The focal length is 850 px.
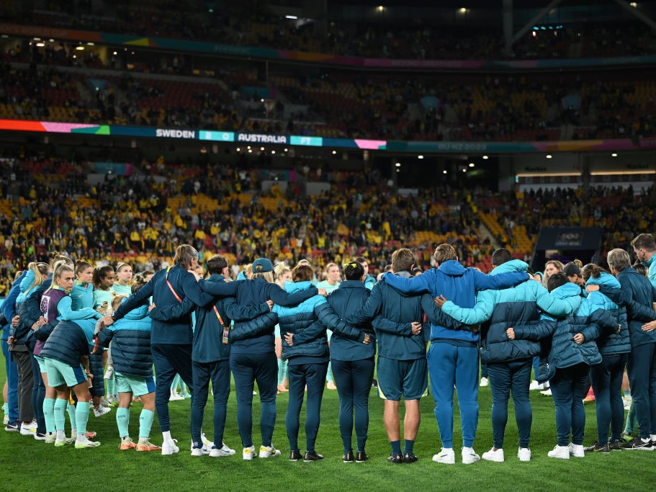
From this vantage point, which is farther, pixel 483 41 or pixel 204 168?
pixel 483 41

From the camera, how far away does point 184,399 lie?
13988mm

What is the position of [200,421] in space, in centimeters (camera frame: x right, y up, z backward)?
(-140, -193, -934)

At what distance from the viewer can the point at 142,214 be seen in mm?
39603

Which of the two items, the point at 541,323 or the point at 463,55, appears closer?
the point at 541,323

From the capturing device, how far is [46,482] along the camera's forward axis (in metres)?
8.39

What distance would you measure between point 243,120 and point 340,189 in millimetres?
6554

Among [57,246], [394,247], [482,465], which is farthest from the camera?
[394,247]

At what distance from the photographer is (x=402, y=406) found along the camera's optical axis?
1282cm

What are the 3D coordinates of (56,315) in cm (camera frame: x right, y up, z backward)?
(-319, -81, -999)

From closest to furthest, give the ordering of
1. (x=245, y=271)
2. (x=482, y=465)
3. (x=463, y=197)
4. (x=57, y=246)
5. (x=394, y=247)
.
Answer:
(x=482, y=465), (x=245, y=271), (x=57, y=246), (x=394, y=247), (x=463, y=197)

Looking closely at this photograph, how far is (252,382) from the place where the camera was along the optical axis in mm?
9285

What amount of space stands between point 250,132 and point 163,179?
5.15 m

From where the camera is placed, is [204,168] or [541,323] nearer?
[541,323]

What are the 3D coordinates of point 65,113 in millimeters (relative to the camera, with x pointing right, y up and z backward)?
(-12855, 6498, -41748)

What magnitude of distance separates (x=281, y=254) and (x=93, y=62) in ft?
55.0

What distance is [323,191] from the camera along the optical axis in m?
46.5

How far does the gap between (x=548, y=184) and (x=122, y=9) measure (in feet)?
89.9

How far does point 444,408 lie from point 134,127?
36647 mm

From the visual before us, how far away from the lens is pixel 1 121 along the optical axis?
39415 mm

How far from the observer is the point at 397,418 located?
346 inches

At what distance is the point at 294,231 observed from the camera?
41.4m

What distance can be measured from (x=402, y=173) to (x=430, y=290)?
149 ft
